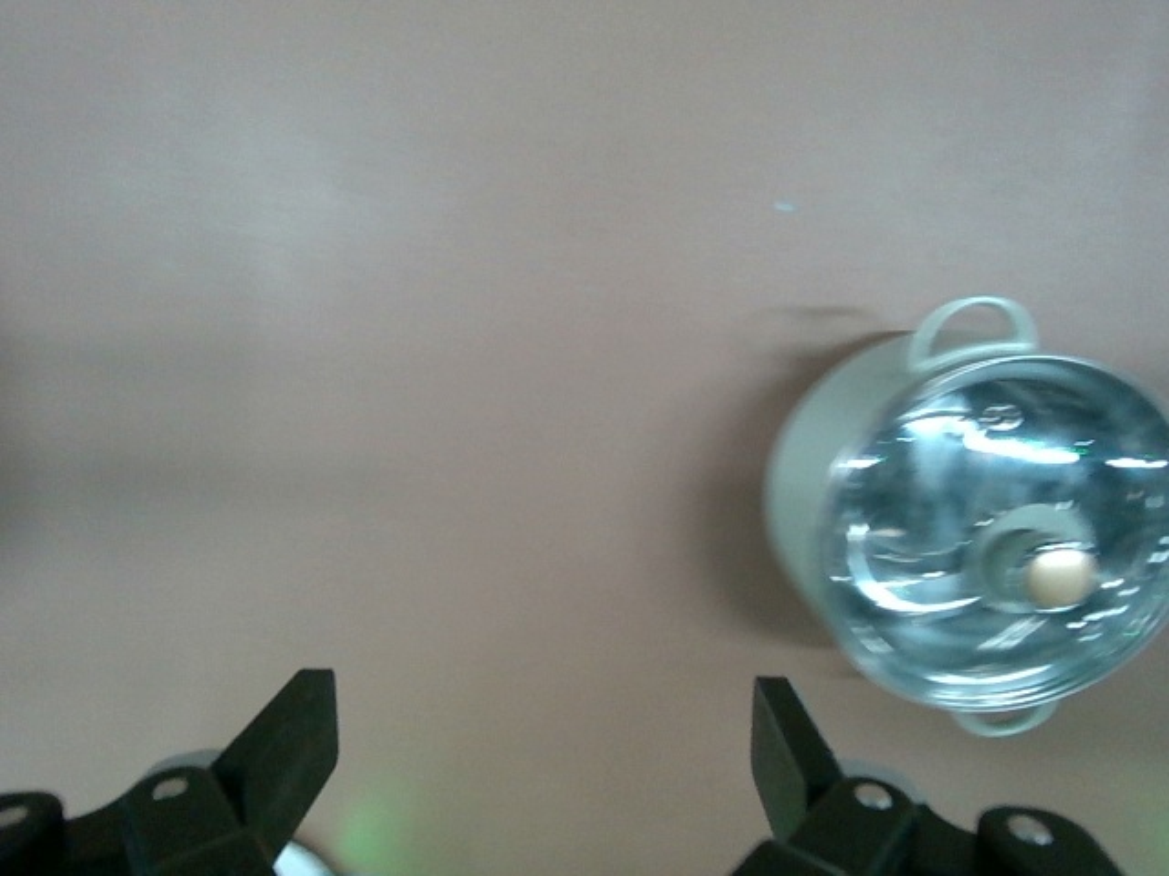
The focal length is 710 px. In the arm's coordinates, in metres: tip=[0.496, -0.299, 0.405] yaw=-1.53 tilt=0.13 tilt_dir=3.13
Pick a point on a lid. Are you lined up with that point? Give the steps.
Lid: at (996, 528)
Spot straight below the gripper: (580, 415)
Offset right in the image ≈ 0.246 m
Offset up in the image ≈ -0.043 m
Image right, in the arm's axes = (cos(yaw), sin(yaw)) = (cos(-1.53), sin(-1.53)) = (0.041, -0.999)
Image up, in the arm's axes = (-sin(yaw), cos(yaw)) = (0.999, 0.041)
Move = offset right × image right + offset up × image up = 0.246 × (0.041, -0.999) + (-0.043) × (0.999, 0.041) = (-0.033, -0.248) m
New position = tip + move = (0.496, -0.299) + (-0.033, -0.248) = (0.463, -0.547) m
Length of the move = √((-0.033)² + (-0.248)²) = 0.250 m
Lined up (within 0.02 m)? 0.250 ≥ 0.02, so no
